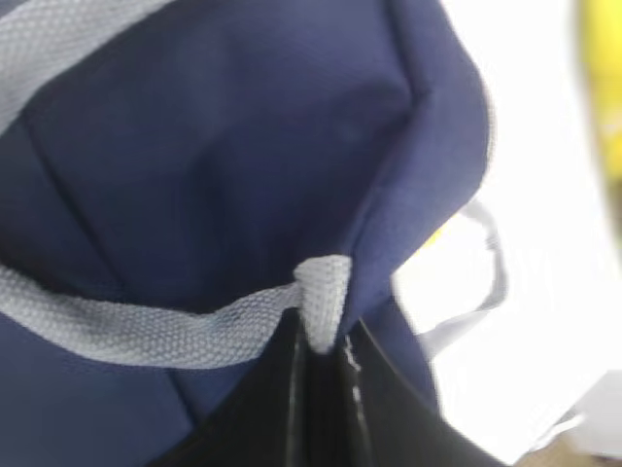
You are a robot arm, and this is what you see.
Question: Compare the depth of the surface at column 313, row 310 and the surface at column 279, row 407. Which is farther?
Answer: surface at column 313, row 310

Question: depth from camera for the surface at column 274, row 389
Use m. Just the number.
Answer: 0.081

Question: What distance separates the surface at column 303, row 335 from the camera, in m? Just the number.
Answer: 0.101

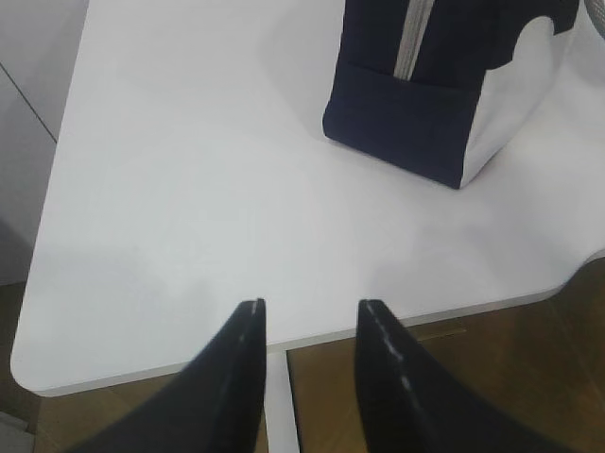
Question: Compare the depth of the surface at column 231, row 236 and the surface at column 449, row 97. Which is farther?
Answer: surface at column 231, row 236

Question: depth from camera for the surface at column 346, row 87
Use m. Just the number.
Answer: 0.367

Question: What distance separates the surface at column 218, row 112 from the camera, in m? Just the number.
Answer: 0.476

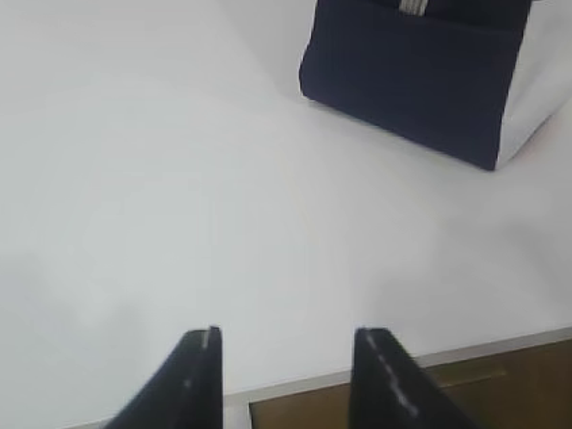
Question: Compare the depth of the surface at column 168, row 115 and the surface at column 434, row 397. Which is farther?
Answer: surface at column 168, row 115

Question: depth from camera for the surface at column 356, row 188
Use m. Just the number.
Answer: 0.395

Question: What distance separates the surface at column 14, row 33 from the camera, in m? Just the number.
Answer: 0.500

